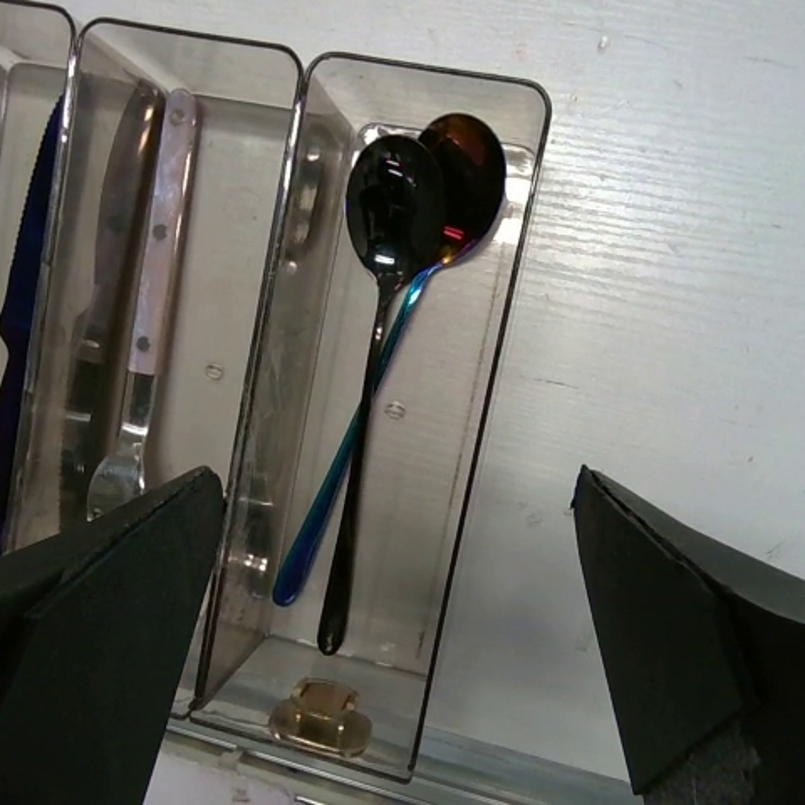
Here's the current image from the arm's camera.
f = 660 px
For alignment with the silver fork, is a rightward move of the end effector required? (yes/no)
No
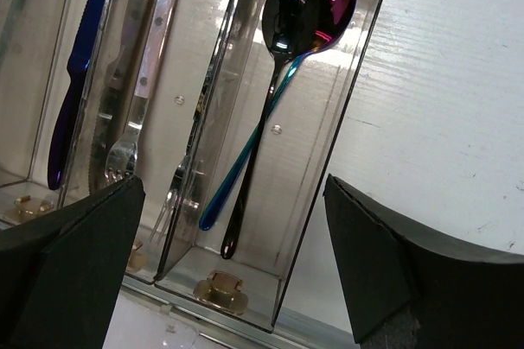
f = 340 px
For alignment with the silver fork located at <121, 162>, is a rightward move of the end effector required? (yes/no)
No
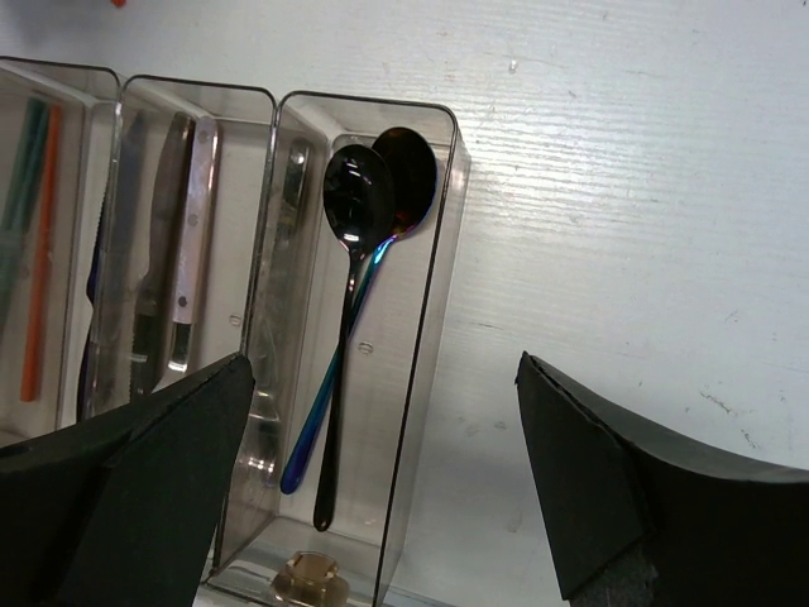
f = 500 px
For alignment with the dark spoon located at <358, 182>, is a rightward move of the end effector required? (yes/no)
No
